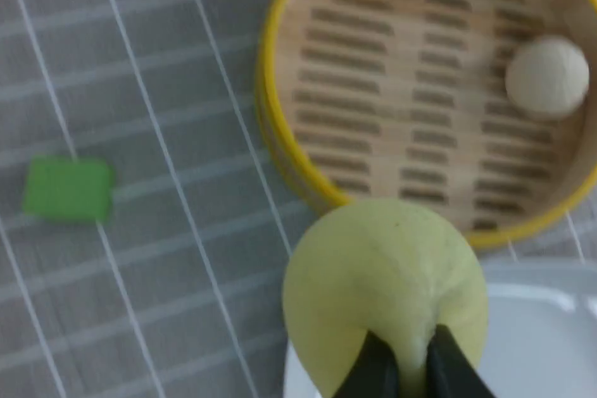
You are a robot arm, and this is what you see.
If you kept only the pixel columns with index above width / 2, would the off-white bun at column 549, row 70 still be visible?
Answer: yes
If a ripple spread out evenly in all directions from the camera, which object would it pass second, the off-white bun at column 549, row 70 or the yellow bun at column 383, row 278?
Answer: the off-white bun
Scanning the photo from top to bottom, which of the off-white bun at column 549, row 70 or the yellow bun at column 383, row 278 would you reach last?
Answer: the yellow bun
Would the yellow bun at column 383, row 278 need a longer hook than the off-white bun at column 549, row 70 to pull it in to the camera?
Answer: no
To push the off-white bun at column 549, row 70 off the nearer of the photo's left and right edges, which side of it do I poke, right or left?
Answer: left
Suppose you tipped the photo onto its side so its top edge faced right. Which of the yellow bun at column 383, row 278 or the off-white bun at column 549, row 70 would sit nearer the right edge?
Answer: the off-white bun
